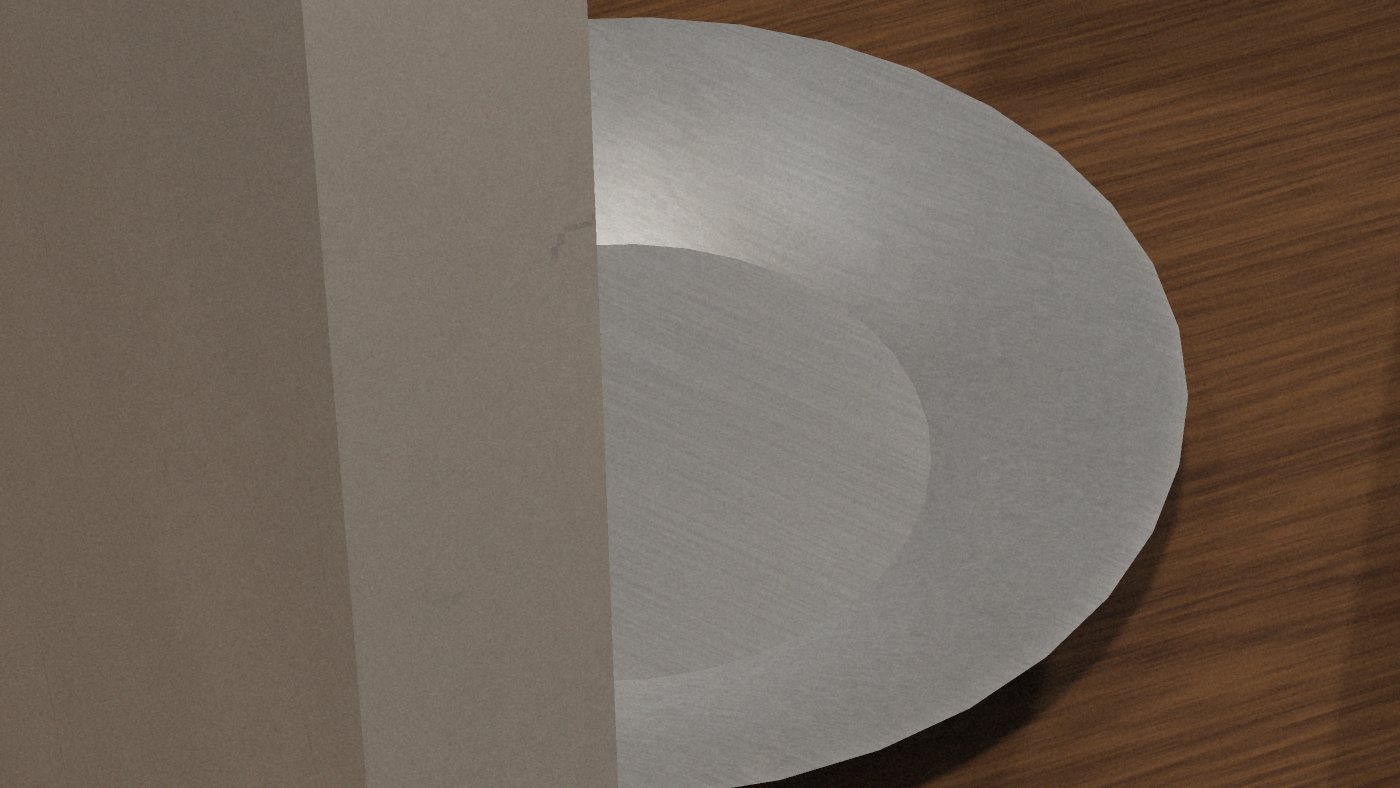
From the look of it, the point at (x=56, y=201) is 49.2 centimetres from the camera.
The distance from the camera to the point at (x=709, y=720) is 68.4 centimetres.
Between the point at (x=893, y=435) and the point at (x=65, y=243), the one that lies farther from the camera is the point at (x=893, y=435).
Taking depth into account, the point at (x=927, y=550) and the point at (x=709, y=720) are 4.5 centimetres apart.
